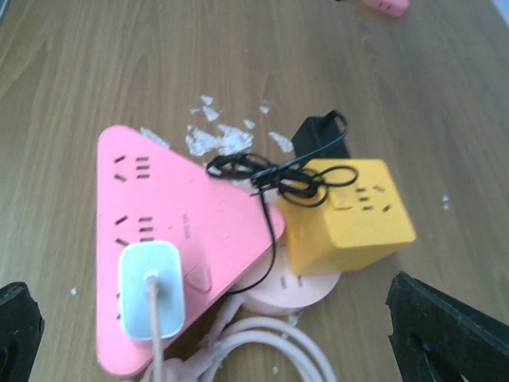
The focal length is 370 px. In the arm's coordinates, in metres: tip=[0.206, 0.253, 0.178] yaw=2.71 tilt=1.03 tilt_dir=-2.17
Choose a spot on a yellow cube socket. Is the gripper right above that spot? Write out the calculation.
Yellow cube socket: at (361, 224)
Going straight down, the gripper lands at: (169, 340)
Gap right in the picture ≈ 0.110 m
Gap up in the picture ≈ 0.066 m
Picture right, in the arm's axes = (cos(yaw), sin(yaw)) = (cos(2.71), sin(2.71)) = (-0.908, 0.418)
Picture up, in the arm's axes = (-sin(yaw), cos(yaw)) = (-0.418, -0.908)
Move = gap right × picture right + gap up × picture up = 0.110 × (-0.908, 0.418) + 0.066 × (-0.418, -0.908) = (-0.127, -0.014) m
Goal = tip + move = (0.206, 0.253) + (-0.127, -0.014) = (0.079, 0.239) m
Length of the move = √((-0.127)² + (-0.014)²) = 0.128 m
Lined up (within 0.02 m)? 0.128 ≥ 0.02, so no
